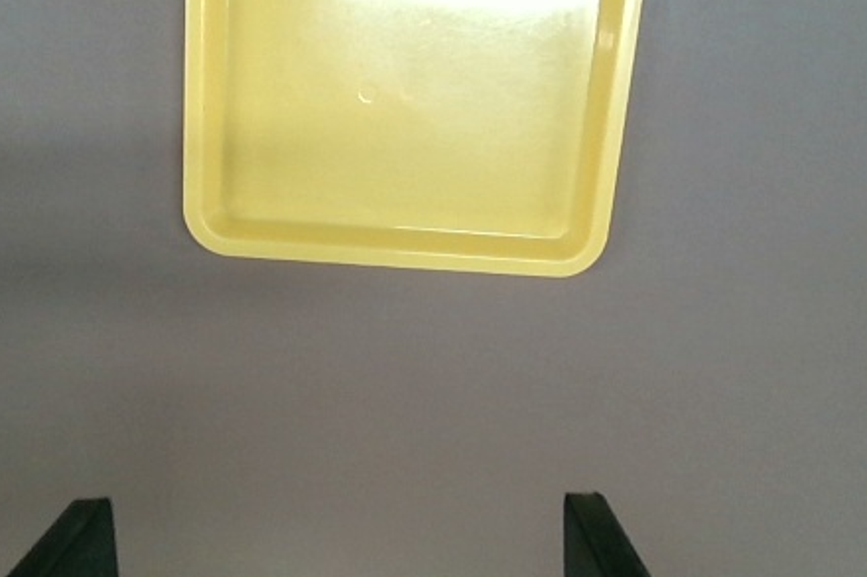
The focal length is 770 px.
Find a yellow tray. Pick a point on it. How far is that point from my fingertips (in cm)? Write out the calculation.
Where the fingertips would meet: at (340, 509), depth ≈ 16.4 cm
Yellow tray: at (410, 79), depth ≈ 59.4 cm
Ahead = object depth − fingertip depth = 59.4 − 16.4 = 43.0 cm
Right of the fingertips ≈ 2.6 cm
Down from the fingertips ≈ -17.8 cm
Total distance = √(ahead² + right² + down²) = √(43.0² + 2.6² + (-17.8)²) = 46.6 cm
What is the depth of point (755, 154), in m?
0.611
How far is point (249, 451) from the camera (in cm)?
66.8
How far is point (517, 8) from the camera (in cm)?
58.3
